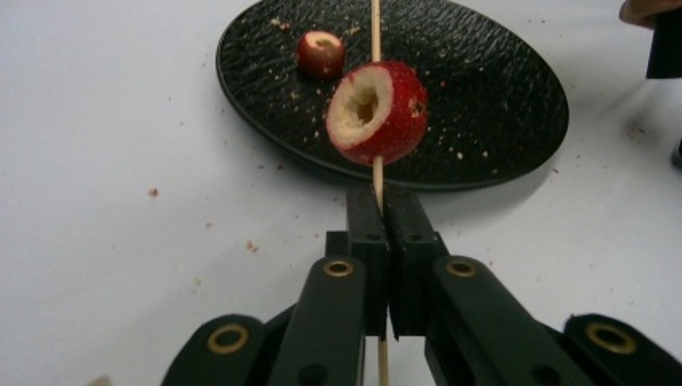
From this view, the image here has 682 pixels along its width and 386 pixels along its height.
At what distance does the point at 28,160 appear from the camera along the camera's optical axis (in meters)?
0.163

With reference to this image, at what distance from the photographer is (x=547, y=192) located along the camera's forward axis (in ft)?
0.611

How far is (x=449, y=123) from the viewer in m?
0.198

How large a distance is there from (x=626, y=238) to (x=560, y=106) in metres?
0.080

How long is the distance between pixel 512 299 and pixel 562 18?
15.04 inches

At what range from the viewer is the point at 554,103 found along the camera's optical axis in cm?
20.3

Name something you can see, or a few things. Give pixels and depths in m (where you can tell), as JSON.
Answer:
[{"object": "black plate", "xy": [497, 97], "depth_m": 0.216}, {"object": "thin wooden skewer", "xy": [373, 28]}]

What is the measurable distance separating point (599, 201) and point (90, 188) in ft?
0.834

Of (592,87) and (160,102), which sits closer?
(160,102)

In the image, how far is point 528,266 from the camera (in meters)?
0.156

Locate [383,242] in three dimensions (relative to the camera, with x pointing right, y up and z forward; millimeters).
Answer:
(10, -11, 78)

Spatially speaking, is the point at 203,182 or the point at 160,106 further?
the point at 160,106

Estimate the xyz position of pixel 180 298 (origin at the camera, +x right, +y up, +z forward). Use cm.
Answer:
(-6.0, -4.0, 13.1)

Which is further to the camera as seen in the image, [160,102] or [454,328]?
[160,102]

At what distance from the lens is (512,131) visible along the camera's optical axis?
19.2 cm

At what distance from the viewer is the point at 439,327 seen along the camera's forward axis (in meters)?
0.070

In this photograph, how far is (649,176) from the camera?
20.4cm

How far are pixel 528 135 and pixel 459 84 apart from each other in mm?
61
